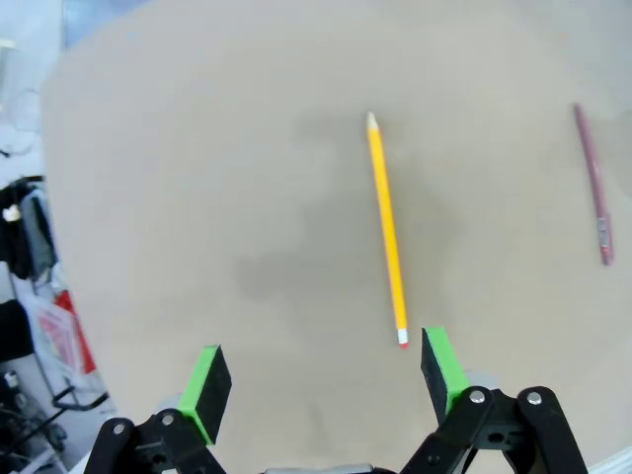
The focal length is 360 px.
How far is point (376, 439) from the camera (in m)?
0.298
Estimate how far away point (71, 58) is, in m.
0.283
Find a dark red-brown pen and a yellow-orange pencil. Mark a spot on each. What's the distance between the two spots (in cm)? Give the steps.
Dark red-brown pen: at (592, 184), depth ~ 23.4 cm
Yellow-orange pencil: at (385, 227), depth ~ 26.0 cm
Gap in the image plane ~ 18.4 cm
Depth gap = 26.0 - 23.4 = 2.6 cm
Distance = sqrt(gap in the image plane**2 + depth gap**2) = sqrt(18.4**2 + 2.6**2) = 18.6 cm
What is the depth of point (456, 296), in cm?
26.7
